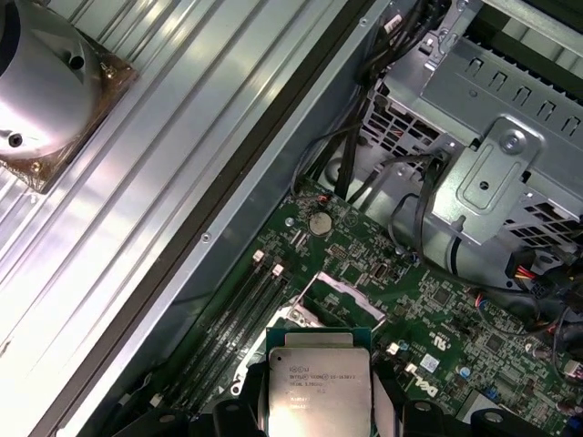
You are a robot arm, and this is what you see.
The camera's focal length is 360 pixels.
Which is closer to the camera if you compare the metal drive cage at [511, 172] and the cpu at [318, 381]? the cpu
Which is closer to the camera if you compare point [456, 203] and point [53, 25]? point [456, 203]
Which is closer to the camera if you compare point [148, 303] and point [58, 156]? point [148, 303]
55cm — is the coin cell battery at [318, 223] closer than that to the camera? yes
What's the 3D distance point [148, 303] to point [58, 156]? 26.5cm
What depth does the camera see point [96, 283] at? 35.3cm
